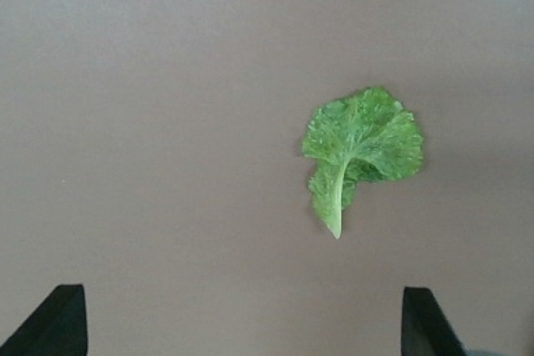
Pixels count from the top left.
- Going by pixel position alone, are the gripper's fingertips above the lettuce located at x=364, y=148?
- No.
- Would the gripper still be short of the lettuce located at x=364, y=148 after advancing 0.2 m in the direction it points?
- Yes.
